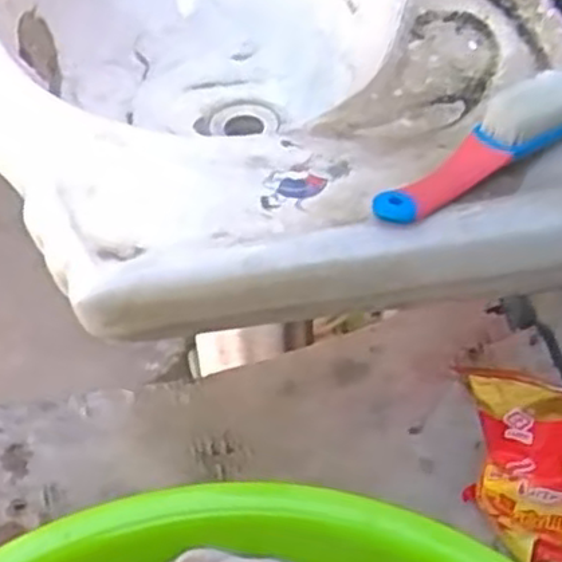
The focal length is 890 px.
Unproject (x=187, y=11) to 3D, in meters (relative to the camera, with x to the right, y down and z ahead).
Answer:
(-0.083, -0.239, 0.809)

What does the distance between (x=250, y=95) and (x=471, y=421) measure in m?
0.347

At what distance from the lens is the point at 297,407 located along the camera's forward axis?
0.684 metres

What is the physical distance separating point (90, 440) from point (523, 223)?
0.375m

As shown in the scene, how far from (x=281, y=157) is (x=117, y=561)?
23.6 cm

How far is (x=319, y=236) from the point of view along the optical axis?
1.513 ft

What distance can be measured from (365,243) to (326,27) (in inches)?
13.43

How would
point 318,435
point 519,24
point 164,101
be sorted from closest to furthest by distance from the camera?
point 519,24 → point 318,435 → point 164,101

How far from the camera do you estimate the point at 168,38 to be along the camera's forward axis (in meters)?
0.809

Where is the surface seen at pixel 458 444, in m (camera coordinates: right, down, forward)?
(0.128, 0.118, 0.632)

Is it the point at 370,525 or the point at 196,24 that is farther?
the point at 196,24

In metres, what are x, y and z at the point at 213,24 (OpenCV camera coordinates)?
(-0.060, -0.231, 0.818)

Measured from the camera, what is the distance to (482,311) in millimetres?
682

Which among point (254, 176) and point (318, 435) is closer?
point (254, 176)

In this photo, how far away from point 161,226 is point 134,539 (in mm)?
161

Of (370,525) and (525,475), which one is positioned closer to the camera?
(370,525)

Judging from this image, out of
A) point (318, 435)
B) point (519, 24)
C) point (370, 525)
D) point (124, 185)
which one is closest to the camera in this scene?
point (370, 525)

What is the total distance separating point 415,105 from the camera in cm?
54.4

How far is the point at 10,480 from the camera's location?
2.124 feet

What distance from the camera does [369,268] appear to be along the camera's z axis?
467 millimetres

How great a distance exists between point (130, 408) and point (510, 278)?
1.102 feet

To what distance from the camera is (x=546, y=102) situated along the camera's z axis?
483mm

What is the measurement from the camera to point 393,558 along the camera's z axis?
43.2 centimetres
